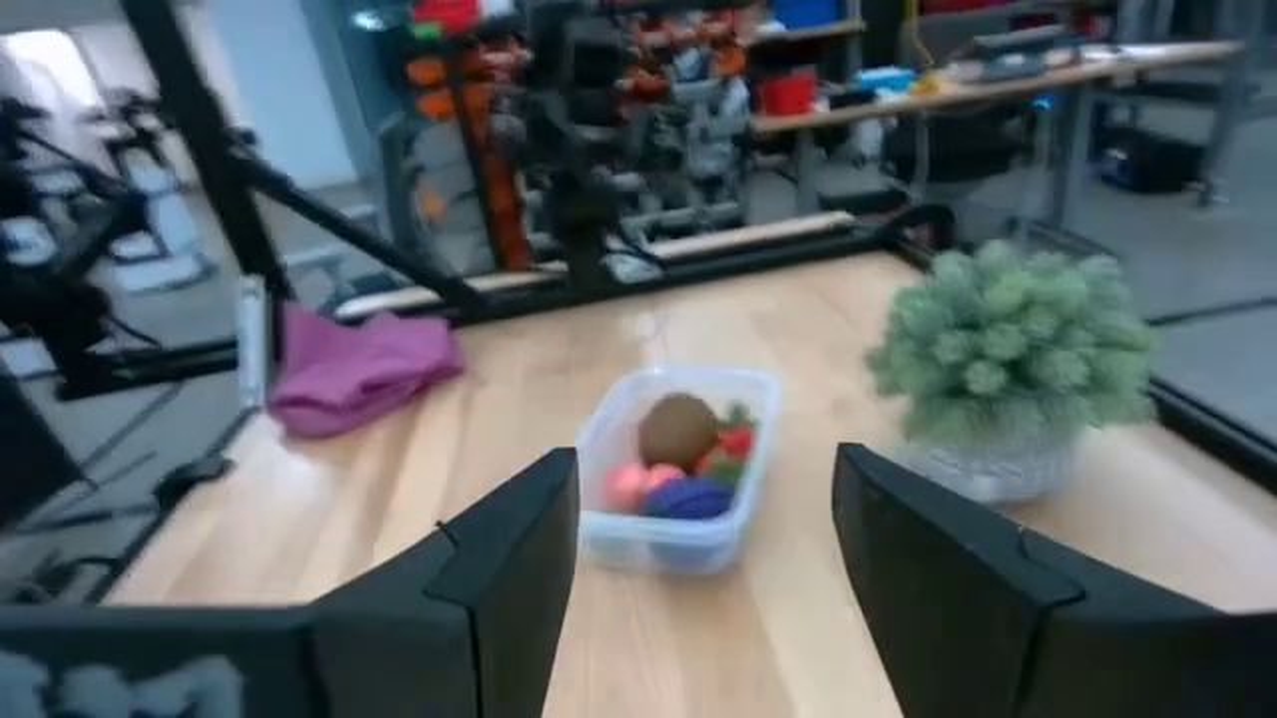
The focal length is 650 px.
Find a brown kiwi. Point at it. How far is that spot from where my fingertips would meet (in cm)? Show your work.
Where the fingertips would meet: pixel (704, 472), depth ≈ 10.9 cm
Brown kiwi: pixel (681, 421), depth ≈ 43.9 cm
Ahead = object depth − fingertip depth = 43.9 − 10.9 = 33.0 cm
Right of the fingertips ≈ 1.6 cm
Down from the fingertips ≈ 2.1 cm
Total distance = √(ahead² + right² + down²) = √(33.0² + 1.6² + 2.1²) = 33.1 cm
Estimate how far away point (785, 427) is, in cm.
49.2
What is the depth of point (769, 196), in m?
4.067
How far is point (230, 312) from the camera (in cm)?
379.1
